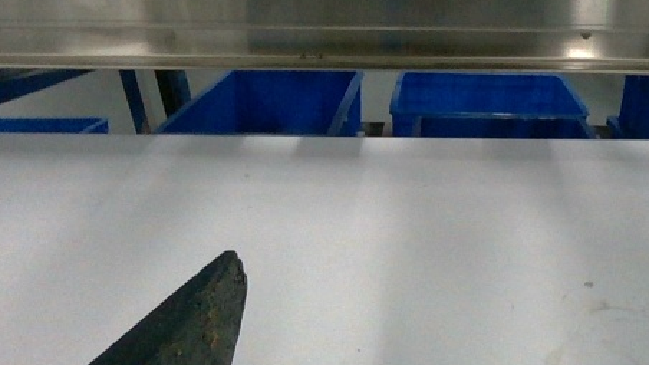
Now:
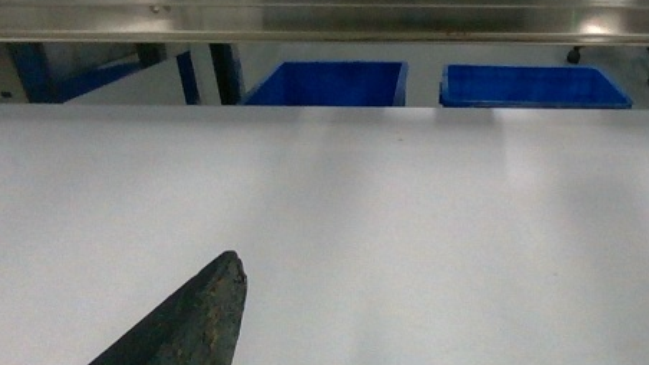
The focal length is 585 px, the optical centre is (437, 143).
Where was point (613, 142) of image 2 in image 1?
[488, 175]
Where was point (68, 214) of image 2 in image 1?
out of view
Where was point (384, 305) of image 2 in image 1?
out of view
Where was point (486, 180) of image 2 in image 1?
[329, 220]
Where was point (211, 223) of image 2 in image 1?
[2, 272]
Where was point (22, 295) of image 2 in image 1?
out of view
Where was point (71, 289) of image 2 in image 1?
out of view
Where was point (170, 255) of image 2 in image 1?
out of view
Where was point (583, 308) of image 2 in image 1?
out of view
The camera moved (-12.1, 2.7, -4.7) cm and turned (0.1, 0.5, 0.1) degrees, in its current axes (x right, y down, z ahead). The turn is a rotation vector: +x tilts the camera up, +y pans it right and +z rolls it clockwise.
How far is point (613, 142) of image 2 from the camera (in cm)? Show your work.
Match in image 1: (488, 175)
Lens distortion: small
Corrected for the turn = (488, 175) rotated by (-0.1, -0.5, -0.1) degrees = (483, 176)
Disparity in x = 483 − 613 = -130 px
Pixels from centre = 483 − 437 = 46 px
Depth = (focal length × move right − pixels from centre × move ahead) ÷ disparity = (585 × (-12.1) − 46 × (-4.7)) ÷ (-130) = (-7078.5 − (-216.2)) ÷ (-130) = -6862.3 ÷ (-130) = 52.8 cm
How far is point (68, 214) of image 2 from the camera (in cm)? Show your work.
Match in image 1: out of view, so can't triangulate
Estimated depth ≈ 42.9 cm
